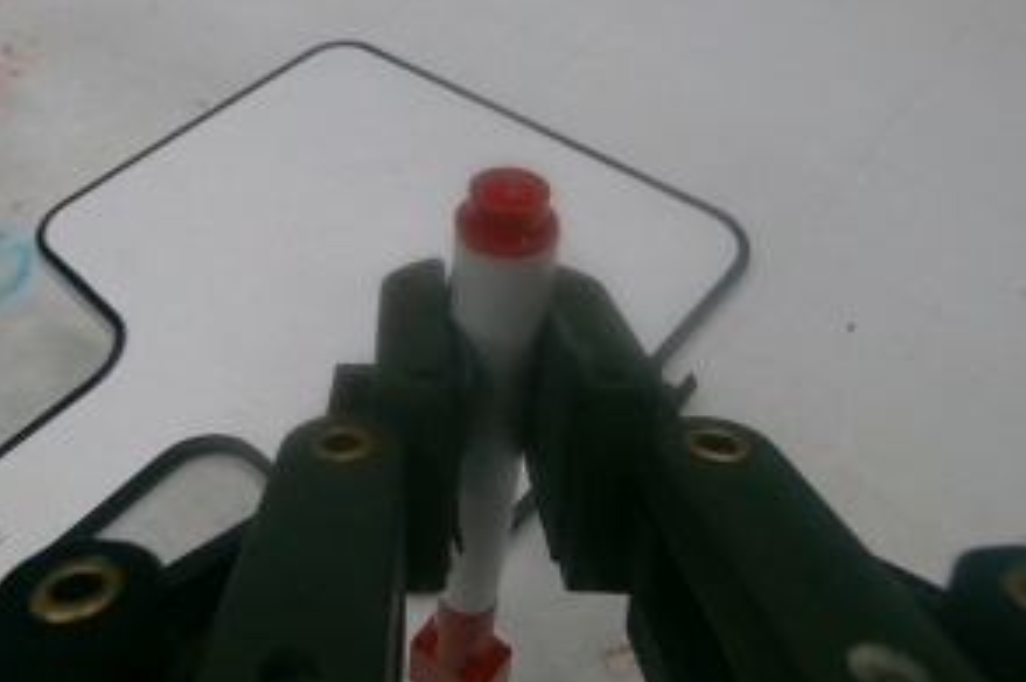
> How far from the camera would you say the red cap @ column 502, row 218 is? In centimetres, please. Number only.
8.1
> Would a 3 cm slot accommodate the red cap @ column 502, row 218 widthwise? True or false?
true
